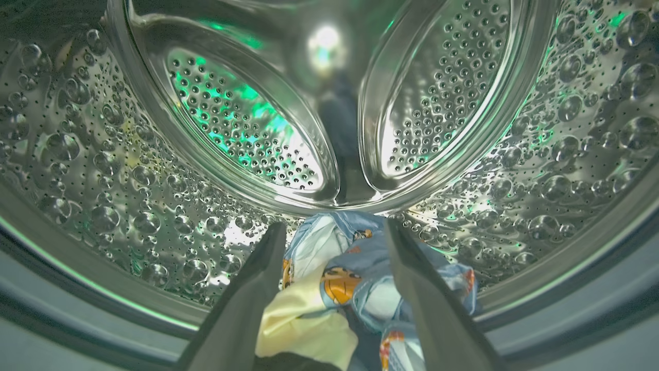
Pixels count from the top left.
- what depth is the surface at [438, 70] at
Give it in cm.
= 28
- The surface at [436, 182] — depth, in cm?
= 32
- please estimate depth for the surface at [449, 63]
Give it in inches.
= 11
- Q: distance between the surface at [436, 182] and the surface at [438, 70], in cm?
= 13
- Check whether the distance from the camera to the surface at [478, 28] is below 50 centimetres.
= yes
